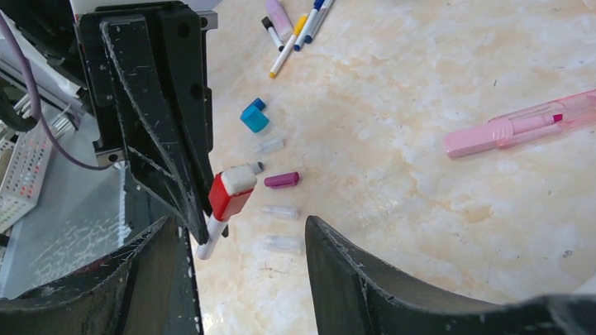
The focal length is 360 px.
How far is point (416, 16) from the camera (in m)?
0.408
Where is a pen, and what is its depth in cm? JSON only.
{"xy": [326, 4], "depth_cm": 51.2}
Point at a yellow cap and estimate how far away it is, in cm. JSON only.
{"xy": [302, 19], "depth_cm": 52.5}
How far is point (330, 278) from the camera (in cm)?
10.7
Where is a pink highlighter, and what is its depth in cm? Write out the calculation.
Pixel: (543, 120)
Edges: (520, 110), (529, 141)
Apparent size = √((529 - 520)² + (141 - 110)²) = 32 px
True size ≈ 2.5 cm
Depth = focal length × true size / apparent size = 360 × 2.5 / 32 = 28.1 cm
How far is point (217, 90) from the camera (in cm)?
59.2
